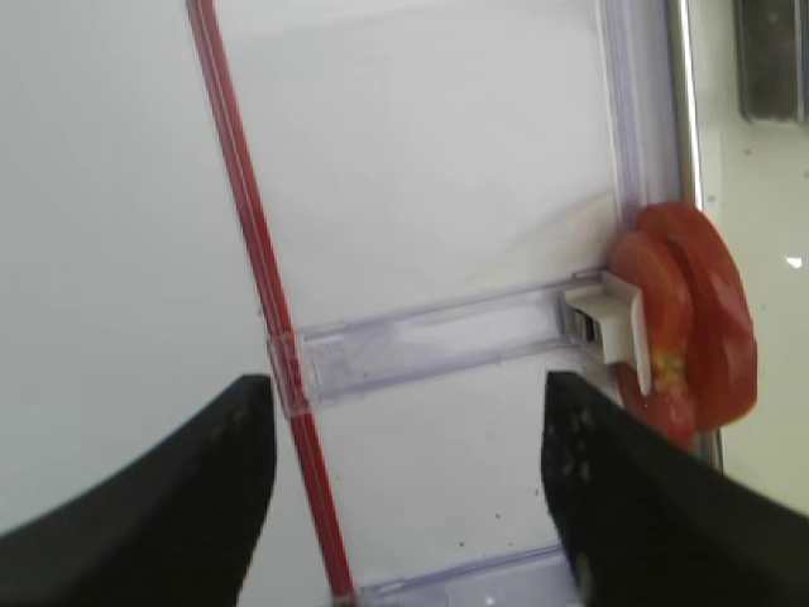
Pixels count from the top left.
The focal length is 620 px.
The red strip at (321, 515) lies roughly 0.20 meters from the fingertips.
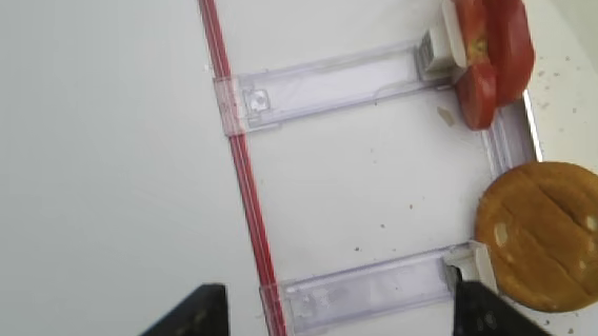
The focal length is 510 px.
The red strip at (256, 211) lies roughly 0.23 meters from the fingertips.
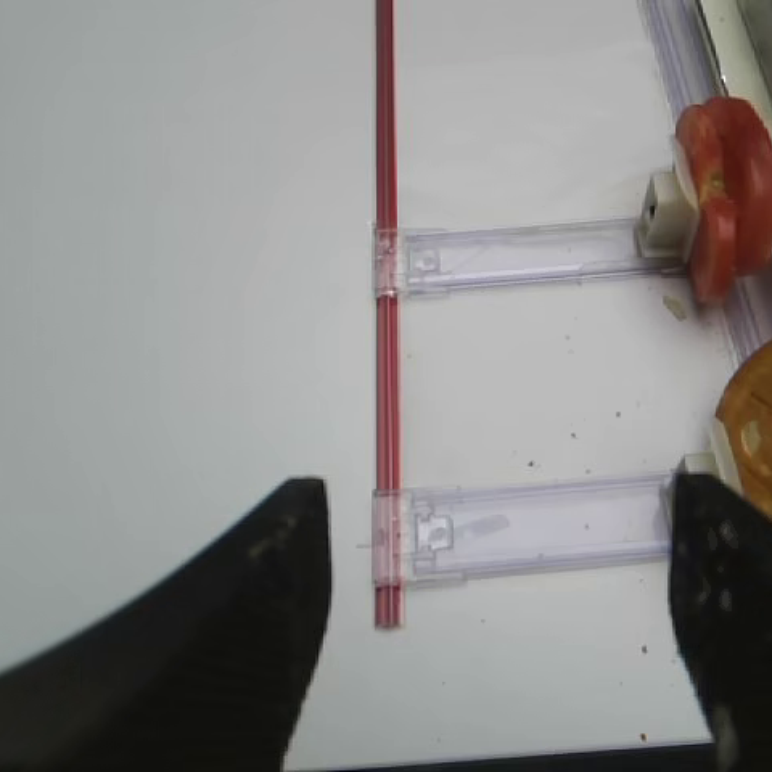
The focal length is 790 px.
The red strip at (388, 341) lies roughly 0.26 meters from the fingertips.
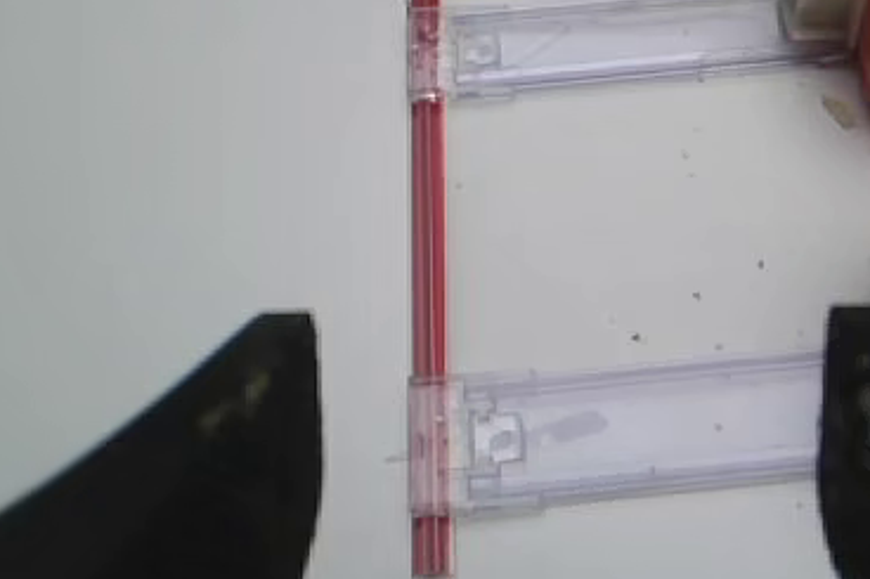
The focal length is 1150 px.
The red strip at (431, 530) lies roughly 0.22 meters from the fingertips.
